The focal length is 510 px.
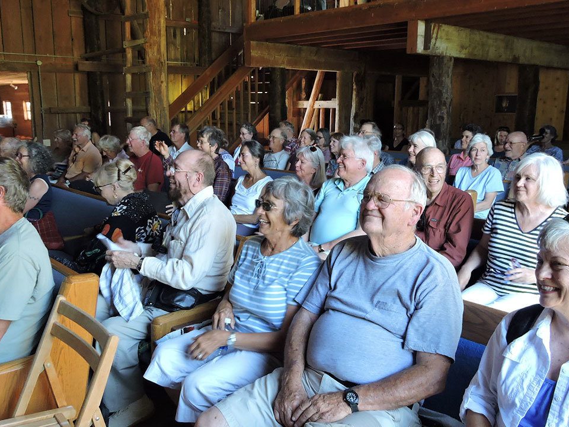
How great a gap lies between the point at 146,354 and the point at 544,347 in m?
1.66

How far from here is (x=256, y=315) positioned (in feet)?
6.82

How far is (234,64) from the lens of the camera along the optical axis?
1002 cm

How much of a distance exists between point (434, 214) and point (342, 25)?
159 inches

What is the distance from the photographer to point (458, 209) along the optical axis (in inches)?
107

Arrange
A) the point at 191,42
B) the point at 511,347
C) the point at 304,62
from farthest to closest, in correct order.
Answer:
the point at 191,42 → the point at 304,62 → the point at 511,347

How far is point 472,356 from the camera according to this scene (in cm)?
174

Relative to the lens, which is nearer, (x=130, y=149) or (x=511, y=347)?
(x=511, y=347)

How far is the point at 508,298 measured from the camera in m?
2.30

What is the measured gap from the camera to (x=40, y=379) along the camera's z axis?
1.82 metres

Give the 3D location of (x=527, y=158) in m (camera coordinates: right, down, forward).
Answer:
(1.12, -0.25, 2.38)

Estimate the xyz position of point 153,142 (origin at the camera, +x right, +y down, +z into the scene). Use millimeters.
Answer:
(-1494, -809, 5785)

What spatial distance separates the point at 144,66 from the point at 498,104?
7.49 meters

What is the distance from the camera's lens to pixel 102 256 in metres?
2.70

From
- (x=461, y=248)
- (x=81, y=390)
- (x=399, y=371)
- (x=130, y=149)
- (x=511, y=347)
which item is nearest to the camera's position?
(x=511, y=347)

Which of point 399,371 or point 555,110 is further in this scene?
point 555,110

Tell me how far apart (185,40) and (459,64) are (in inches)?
237

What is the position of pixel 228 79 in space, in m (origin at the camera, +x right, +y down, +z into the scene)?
(-0.94, -2.25, 8.55)

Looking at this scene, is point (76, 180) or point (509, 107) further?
point (509, 107)

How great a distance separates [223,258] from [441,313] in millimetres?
1113

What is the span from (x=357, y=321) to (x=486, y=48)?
5912 mm

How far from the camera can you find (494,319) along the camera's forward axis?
1646 millimetres

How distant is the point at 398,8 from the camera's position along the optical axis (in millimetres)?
5619
